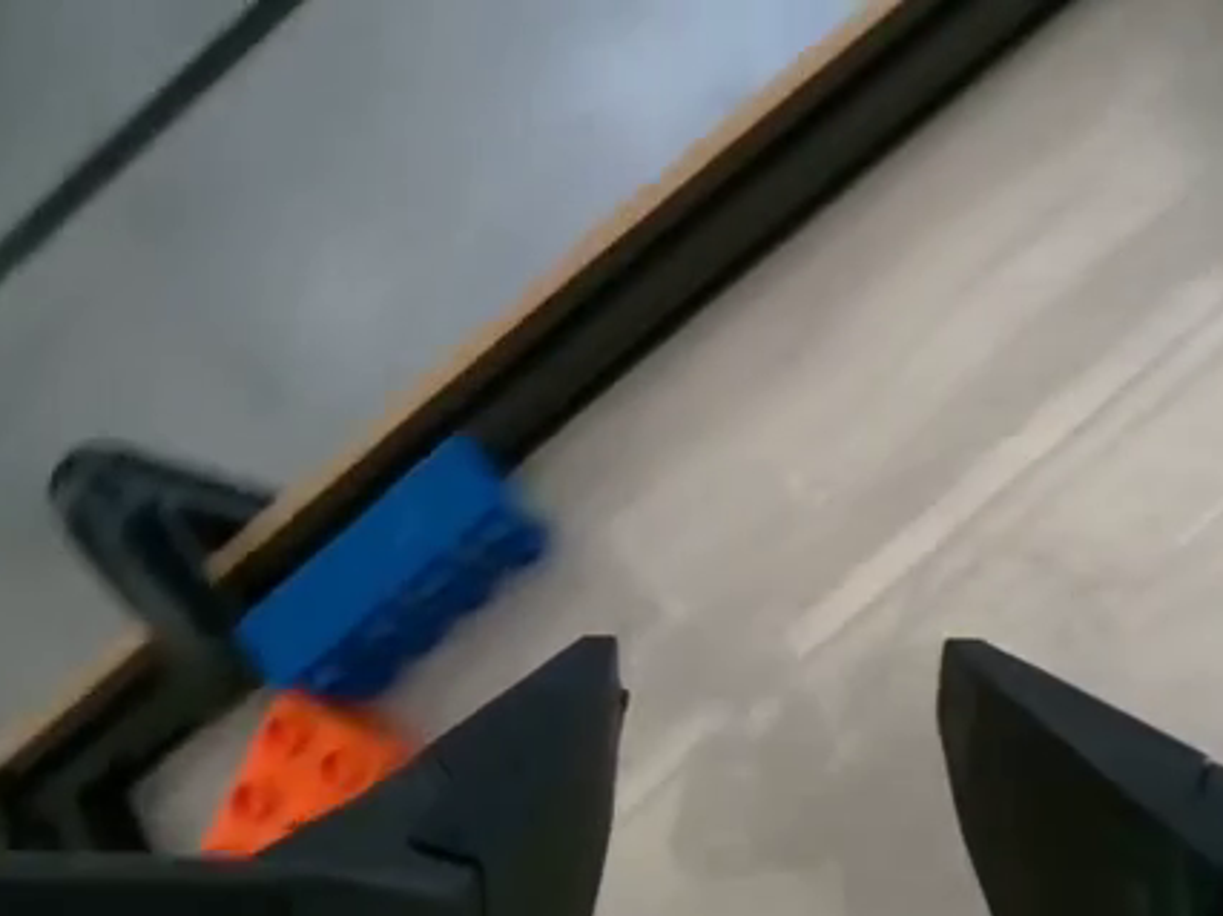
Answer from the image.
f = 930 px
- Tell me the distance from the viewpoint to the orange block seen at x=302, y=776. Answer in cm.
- 20.5 centimeters.
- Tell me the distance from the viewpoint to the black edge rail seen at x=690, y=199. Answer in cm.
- 21.8 centimeters.
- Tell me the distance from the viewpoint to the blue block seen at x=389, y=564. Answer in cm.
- 19.7 centimeters.
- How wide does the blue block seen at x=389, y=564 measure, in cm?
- 3.3 centimeters.
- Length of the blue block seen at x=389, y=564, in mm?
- 67 millimeters.
